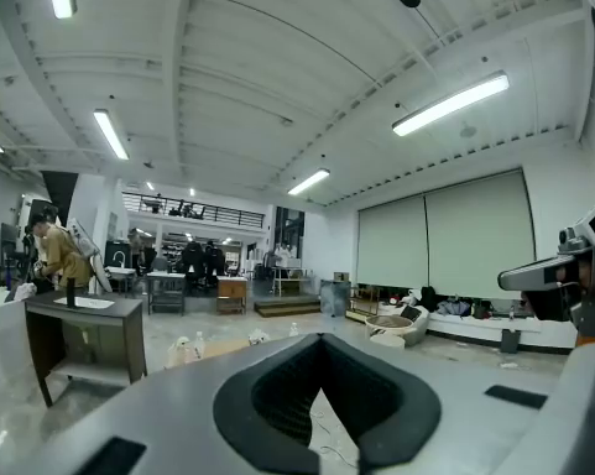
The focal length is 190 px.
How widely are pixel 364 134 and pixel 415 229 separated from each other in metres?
2.148

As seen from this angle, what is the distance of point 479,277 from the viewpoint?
7.049 ft

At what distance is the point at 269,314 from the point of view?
381.6 centimetres

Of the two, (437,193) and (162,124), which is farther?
(437,193)

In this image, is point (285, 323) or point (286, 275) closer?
point (285, 323)

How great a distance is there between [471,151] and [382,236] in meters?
2.445

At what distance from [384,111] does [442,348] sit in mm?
3266

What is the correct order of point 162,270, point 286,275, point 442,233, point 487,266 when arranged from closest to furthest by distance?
point 487,266
point 442,233
point 162,270
point 286,275

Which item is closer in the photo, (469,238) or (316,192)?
(469,238)

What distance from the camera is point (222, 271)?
461.6 cm

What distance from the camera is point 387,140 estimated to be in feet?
7.656

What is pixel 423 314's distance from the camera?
2.355 metres

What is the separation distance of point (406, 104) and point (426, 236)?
241.2cm

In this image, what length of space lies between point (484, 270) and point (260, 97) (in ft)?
13.081

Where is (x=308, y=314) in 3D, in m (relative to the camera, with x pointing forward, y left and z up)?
(4.091, -0.235, -1.787)

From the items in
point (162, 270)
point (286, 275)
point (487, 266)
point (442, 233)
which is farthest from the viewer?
point (286, 275)

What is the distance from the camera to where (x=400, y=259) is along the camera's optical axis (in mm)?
3489

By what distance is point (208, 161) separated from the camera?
3298 mm

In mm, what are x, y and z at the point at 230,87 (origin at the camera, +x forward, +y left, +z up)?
(1676, 751, 1613)

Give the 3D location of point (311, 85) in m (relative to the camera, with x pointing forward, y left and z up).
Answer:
(1.643, -0.105, 1.581)

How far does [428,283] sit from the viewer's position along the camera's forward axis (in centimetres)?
289.6

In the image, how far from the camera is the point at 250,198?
4.534 metres

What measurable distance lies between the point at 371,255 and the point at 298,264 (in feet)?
6.897
